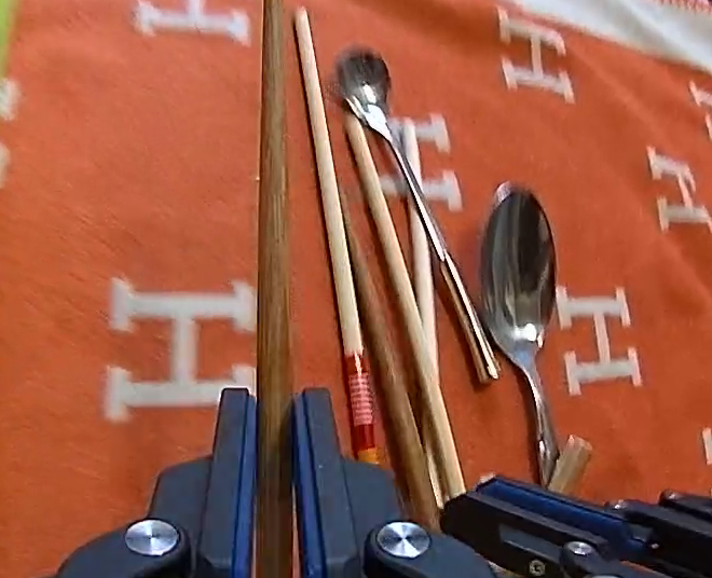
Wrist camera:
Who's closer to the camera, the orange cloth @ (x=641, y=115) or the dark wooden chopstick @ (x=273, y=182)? The dark wooden chopstick.
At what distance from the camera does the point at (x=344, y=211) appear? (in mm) Close to 244 millimetres.
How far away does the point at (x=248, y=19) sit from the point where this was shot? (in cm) That's 26.0 centimetres.
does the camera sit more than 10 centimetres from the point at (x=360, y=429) yes
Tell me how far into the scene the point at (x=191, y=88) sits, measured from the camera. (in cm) 23.7 centimetres, roughly.
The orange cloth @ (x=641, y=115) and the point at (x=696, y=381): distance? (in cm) Just about 15.2 centimetres.
